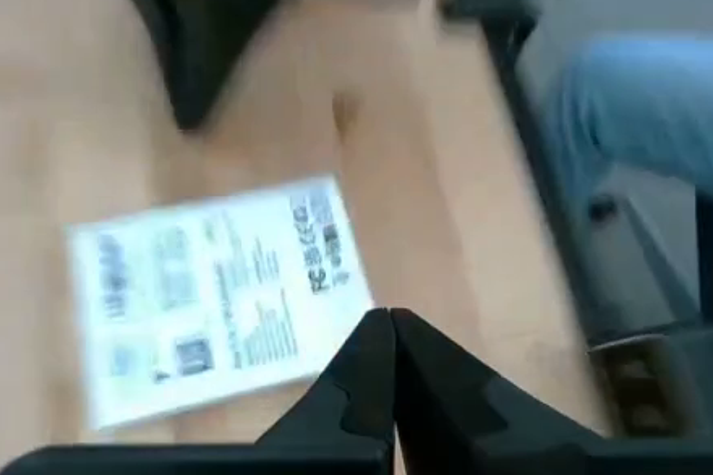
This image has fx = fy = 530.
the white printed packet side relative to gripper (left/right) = left
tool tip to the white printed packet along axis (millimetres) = 104
